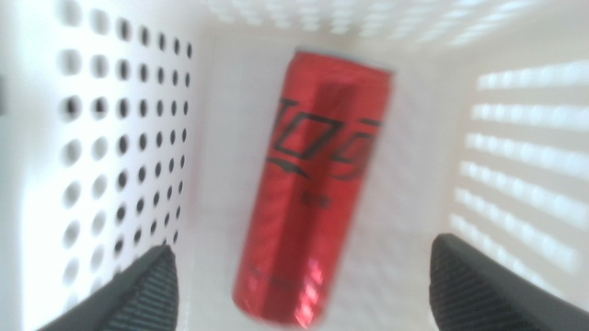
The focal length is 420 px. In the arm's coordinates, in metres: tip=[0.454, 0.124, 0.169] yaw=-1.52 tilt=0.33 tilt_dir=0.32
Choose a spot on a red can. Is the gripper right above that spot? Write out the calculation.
Red can: pixel (311, 207)
Where the gripper would land: (322, 210)
Gap right in the picture ≈ -0.005 m
Gap up in the picture ≈ 0.001 m
Picture right, in the arm's axes = (cos(yaw), sin(yaw)) = (cos(-1.52), sin(-1.52)) = (0.051, -0.999)
Picture up, in the arm's axes = (-sin(yaw), cos(yaw)) = (0.999, 0.051)
Move = gap right × picture right + gap up × picture up = -0.005 × (0.051, -0.999) + 0.001 × (0.999, 0.051) = (0.001, 0.005) m
Target = tip + move = (0.454, 0.124) + (0.001, 0.005) = (0.455, 0.129) m
Distance to move = √(0.001² + 0.005²) = 0.005 m
Lined up (within 0.02 m)? 0.005 < 0.02, so yes
